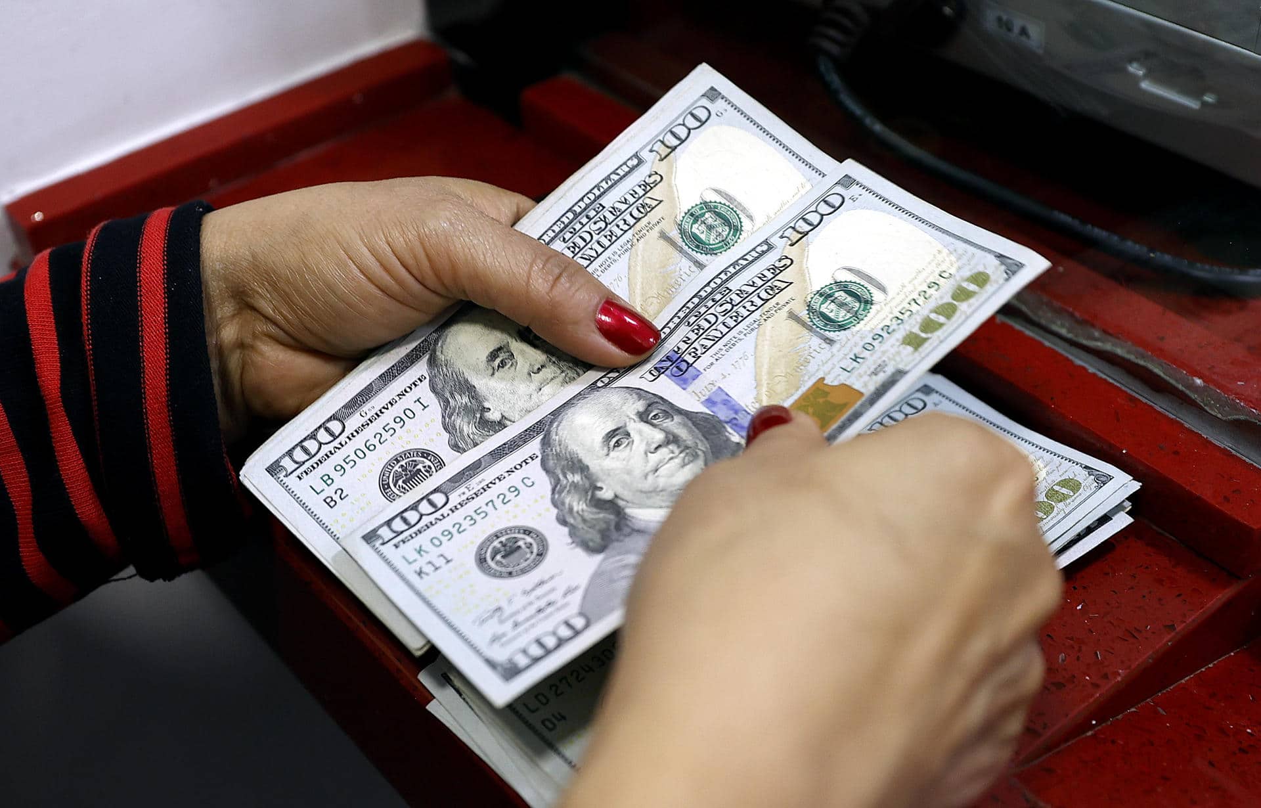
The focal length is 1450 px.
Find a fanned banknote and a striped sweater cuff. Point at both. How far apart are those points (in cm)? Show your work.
Fanned banknote: pixel (675, 419), depth ≈ 31.7 cm
Striped sweater cuff: pixel (157, 395), depth ≈ 32.2 cm
Offset across the image ≈ 11.5 cm
Depth offset = 32.2 - 31.7 = 0.5 cm
Straight-line distance = sqrt(offset across the image^2 + depth offset^2) = sqrt(11.5^2 + 0.5^2) = 11.5 cm
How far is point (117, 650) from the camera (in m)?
0.397
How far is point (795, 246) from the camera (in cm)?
33.4
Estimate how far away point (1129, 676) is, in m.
0.301
